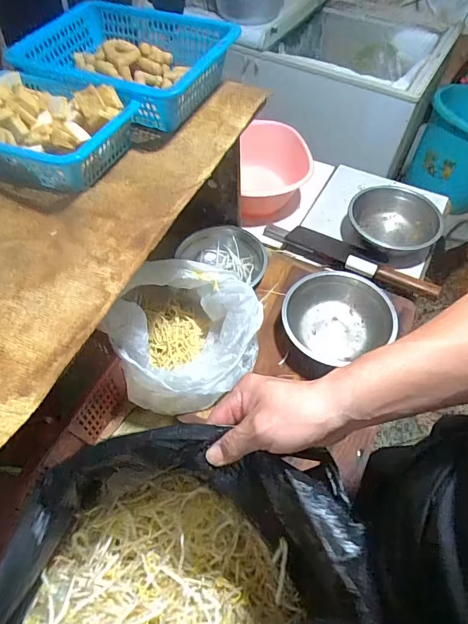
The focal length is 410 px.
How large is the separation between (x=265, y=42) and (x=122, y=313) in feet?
4.386

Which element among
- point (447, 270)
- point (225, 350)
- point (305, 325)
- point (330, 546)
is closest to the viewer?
point (330, 546)

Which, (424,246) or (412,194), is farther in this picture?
(412,194)

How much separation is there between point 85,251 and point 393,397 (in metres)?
0.330

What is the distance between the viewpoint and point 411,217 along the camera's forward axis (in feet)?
2.870

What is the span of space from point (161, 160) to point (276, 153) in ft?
1.625

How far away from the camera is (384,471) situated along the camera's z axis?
0.594 m

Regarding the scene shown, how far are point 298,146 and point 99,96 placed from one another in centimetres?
55.1

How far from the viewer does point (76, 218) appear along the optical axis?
0.451 m

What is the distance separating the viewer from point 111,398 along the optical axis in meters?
0.610

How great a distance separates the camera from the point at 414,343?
342mm

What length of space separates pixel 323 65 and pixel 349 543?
1370mm

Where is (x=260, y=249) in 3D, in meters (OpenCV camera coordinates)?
(0.055, -0.129, 0.840)

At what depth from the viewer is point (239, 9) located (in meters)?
1.440

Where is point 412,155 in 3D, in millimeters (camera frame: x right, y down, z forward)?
(583, -510, 1322)

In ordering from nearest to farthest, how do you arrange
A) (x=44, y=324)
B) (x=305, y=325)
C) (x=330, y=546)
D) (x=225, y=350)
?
(x=330, y=546) → (x=44, y=324) → (x=225, y=350) → (x=305, y=325)

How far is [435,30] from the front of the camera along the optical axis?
154.3 centimetres

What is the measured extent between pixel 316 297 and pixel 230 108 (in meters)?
0.343

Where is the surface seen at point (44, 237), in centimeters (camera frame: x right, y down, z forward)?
(-20.6, -8.1, 43.8)

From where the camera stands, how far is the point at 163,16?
2.016ft

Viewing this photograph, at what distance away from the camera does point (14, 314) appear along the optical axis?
37.9 centimetres

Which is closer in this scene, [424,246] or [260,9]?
[424,246]

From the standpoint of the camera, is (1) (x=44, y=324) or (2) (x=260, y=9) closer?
(1) (x=44, y=324)
